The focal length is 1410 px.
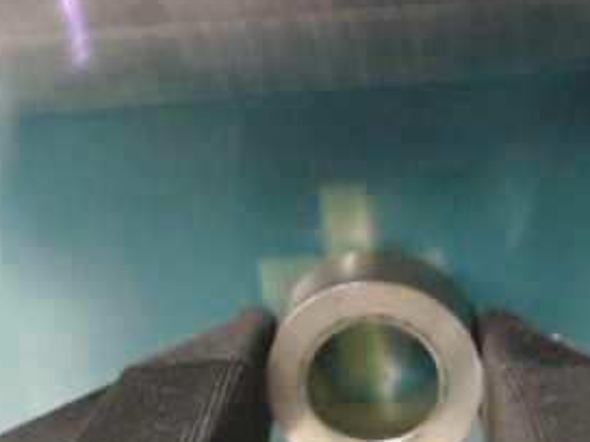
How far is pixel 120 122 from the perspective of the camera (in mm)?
169

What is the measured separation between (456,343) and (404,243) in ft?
0.078

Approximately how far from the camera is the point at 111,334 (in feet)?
0.586

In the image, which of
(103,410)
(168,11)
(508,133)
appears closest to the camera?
(103,410)

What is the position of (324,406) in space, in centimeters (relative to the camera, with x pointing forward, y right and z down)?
(15.6, 0.3, 2.1)

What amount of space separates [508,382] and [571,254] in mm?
47

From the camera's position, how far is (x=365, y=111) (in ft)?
0.543

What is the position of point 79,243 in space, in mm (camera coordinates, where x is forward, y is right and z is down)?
(175, -26, 3)

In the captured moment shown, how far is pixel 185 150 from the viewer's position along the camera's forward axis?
0.169 m

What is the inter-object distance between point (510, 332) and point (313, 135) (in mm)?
40

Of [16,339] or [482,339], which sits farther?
[16,339]

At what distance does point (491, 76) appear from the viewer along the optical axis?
0.163 metres

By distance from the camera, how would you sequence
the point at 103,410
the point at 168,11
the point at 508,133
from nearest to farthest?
the point at 103,410, the point at 168,11, the point at 508,133

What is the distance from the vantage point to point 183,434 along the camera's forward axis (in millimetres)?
112

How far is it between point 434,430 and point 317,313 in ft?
0.062

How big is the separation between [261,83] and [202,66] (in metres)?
0.014

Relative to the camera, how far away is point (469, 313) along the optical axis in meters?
0.156

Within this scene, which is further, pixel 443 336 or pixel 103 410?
pixel 443 336

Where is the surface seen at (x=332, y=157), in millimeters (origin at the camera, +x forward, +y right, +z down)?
(168, 5, -8)

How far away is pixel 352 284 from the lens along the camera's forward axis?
14.8 cm

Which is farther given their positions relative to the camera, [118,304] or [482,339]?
[118,304]

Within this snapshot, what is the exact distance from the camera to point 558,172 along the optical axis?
0.166 metres

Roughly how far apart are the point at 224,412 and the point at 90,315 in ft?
0.198
